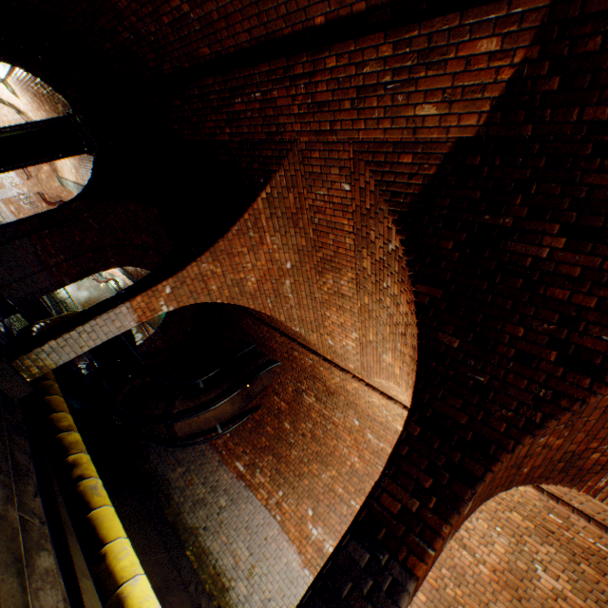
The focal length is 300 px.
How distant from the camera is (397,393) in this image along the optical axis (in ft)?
17.1

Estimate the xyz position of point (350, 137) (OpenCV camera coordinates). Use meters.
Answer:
(0.50, -1.81, 3.29)

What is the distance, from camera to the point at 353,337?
5.37 meters

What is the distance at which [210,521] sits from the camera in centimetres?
672

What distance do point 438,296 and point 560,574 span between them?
4872 mm

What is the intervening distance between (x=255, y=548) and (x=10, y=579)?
519 centimetres

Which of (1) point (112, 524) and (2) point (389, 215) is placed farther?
(1) point (112, 524)

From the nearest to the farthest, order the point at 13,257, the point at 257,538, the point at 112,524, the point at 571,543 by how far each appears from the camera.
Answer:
the point at 112,524 < the point at 571,543 < the point at 257,538 < the point at 13,257

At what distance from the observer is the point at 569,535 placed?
3.99 meters

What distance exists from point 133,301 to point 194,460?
504cm

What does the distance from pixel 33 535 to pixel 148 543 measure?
448cm

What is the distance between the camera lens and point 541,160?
7.64 feet

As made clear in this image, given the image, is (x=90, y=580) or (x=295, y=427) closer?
(x=90, y=580)

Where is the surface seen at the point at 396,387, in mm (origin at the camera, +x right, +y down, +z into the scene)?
(1459, 1310, 4789)

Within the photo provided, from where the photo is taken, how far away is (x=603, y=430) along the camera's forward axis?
2.36 m

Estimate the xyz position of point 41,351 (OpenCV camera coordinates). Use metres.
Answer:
(-3.76, 0.69, 4.35)

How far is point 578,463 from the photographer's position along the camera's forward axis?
2664 mm

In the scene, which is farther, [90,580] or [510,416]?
[90,580]

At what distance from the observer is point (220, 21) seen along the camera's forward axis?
12.1 feet

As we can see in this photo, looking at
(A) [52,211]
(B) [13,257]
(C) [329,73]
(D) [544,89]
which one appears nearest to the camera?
(D) [544,89]

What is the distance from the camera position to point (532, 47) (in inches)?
79.2

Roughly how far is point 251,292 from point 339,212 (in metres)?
2.52

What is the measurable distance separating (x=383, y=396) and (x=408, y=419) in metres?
3.14
